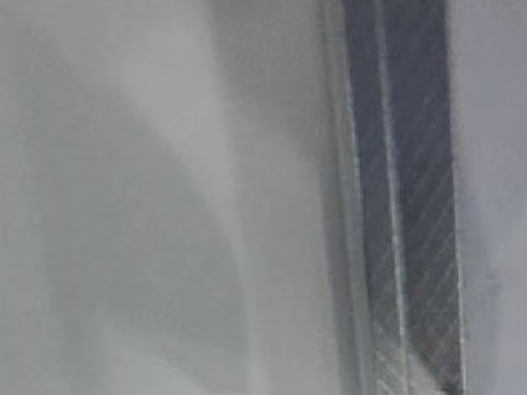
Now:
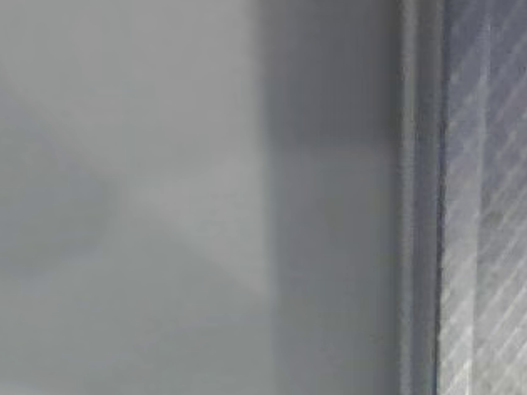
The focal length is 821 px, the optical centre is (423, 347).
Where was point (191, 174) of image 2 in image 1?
[180, 193]
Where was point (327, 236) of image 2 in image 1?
[293, 239]
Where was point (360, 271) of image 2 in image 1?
[323, 267]
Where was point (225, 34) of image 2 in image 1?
[200, 84]
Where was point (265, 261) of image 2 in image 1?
[244, 261]
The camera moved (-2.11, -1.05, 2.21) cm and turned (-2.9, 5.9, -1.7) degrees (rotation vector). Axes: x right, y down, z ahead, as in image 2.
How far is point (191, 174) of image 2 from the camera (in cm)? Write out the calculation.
Same point in image 1: (180, 193)
Lens distortion: small
Without the rotation = (180, 193) rotated by (2.9, -5.9, 1.7) degrees = (87, 134)
Disparity in x = 87 - 191 = -104 px
Pixels from centre = 87 - 423 = -336 px
Depth = (focal length · move right - pixels from centre · move ahead) / disparity = (821 · (-2.11) - (-336) · 2.21) / (-104) = (-1732.31 - (-742.56)) / (-104) = -989.75 / (-104) = 9.5 cm
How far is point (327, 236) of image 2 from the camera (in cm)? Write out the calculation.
Same point in image 1: (293, 239)
Lens distortion: small
Without the rotation = (293, 239) rotated by (2.9, -5.9, 1.7) degrees = (207, 188)
Disparity in x = 207 - 327 = -120 px
Pixels from centre = 207 - 423 = -216 px
Depth = (focal length · move right - pixels from centre · move ahead) / disparity = (821 · (-2.11) - (-216) · 2.21) / (-120) = (-1732.31 - (-477.36)) / (-120) = -1254.95 / (-120) = 10.5 cm
